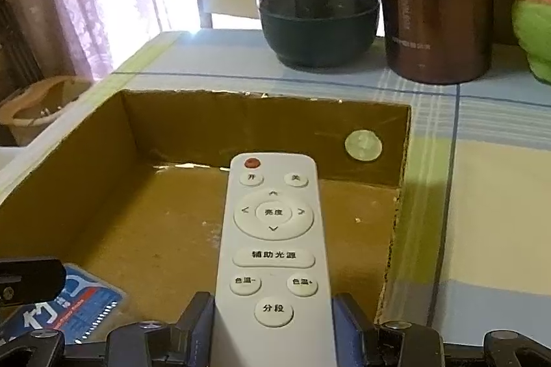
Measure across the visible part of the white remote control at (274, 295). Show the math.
True size ≈ 3.4 cm
Opposite edges: (215, 295), (330, 295)
Apparent size = 330 − 215 = 115 px
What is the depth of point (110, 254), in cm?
30.3
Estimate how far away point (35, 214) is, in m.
0.275
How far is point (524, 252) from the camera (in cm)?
26.1
